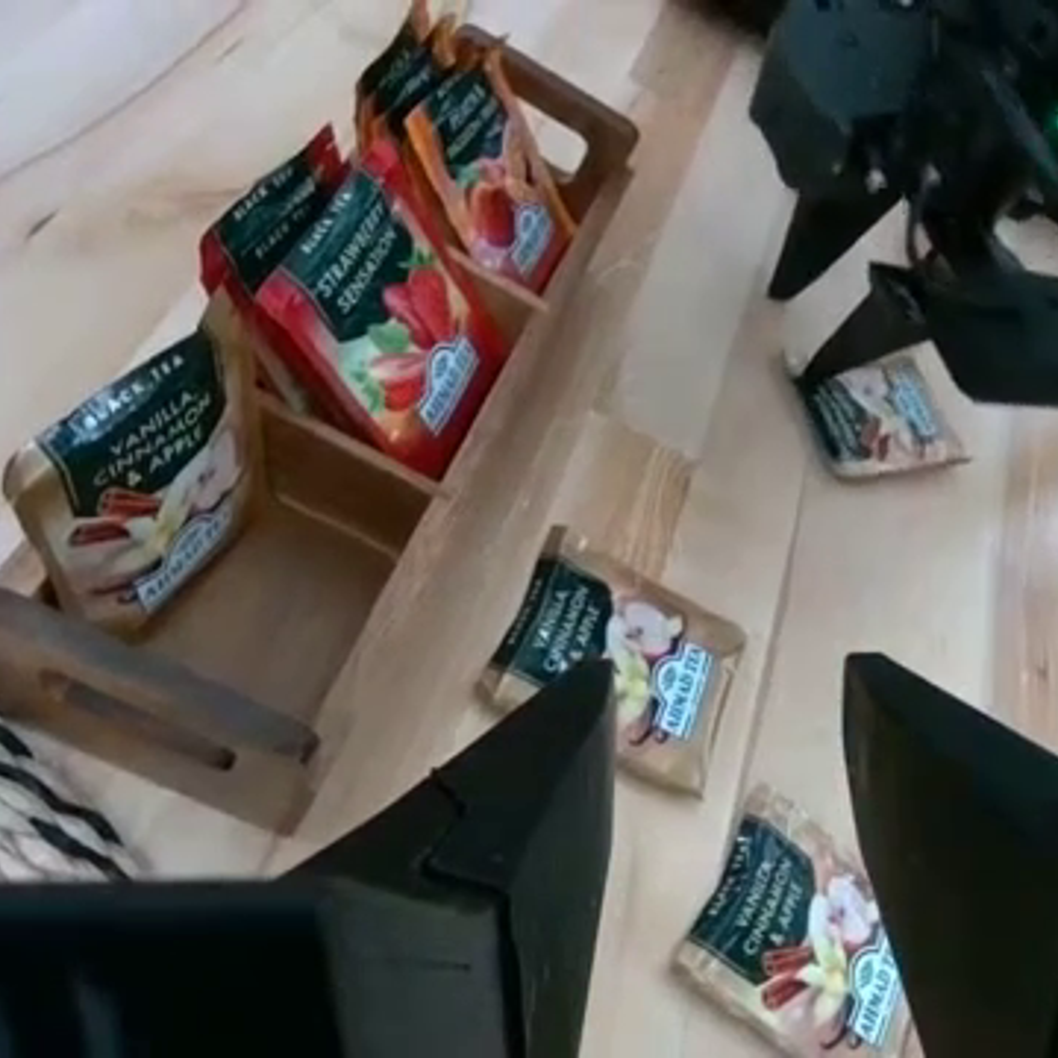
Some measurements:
Prompt: Compute the real length of the dark label at (124,442).
(A) 0.022 m (B) 0.040 m (C) 0.127 m (D) 0.071 m
Response: (B) 0.040 m

Prompt: Can you tell how far the dark label at (124,442) is from the camera?
(A) 0.189 m (B) 0.118 m
Response: (A) 0.189 m

Prompt: closer to camera: the red strawberry tea packet at (392,348) or the wooden tray at (216,706)?
(A) the red strawberry tea packet (B) the wooden tray
Response: (B) the wooden tray

